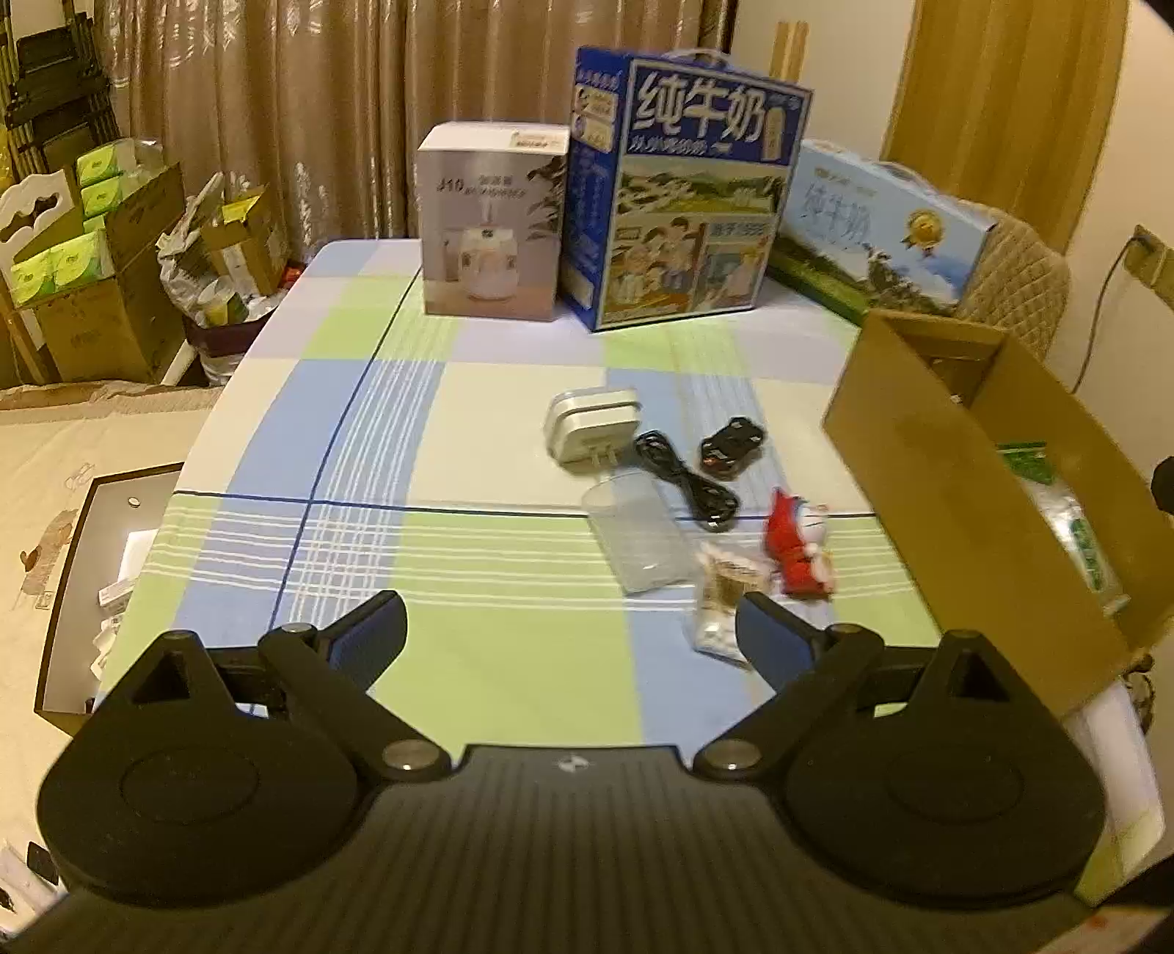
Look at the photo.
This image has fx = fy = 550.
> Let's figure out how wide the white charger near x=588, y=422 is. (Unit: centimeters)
6.5 cm
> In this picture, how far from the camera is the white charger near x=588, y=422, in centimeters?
36.6 cm
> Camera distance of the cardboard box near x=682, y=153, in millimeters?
428 mm
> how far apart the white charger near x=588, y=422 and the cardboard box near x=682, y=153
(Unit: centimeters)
27.2 cm
